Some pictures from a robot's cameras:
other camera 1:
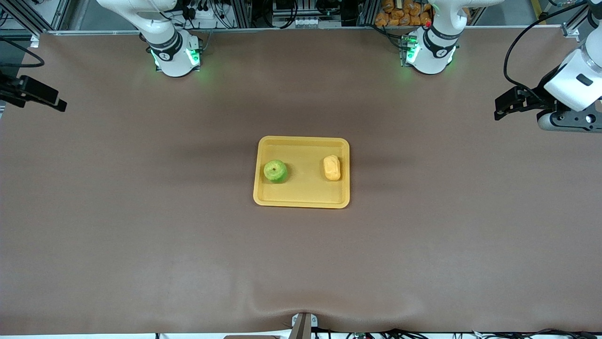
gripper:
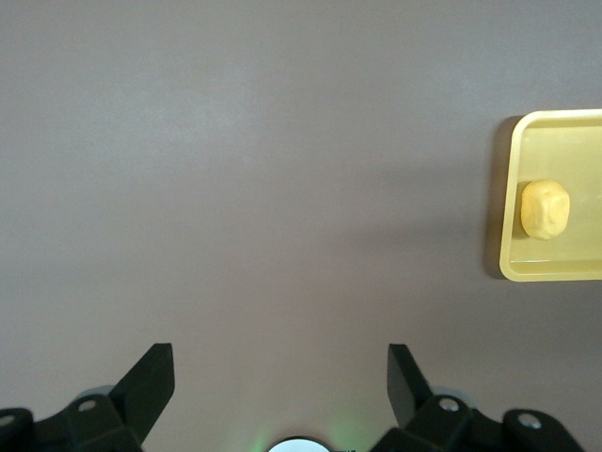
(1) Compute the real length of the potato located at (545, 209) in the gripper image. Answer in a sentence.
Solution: In real life, the potato located at (545, 209) in the gripper image is about 3.5 inches long.
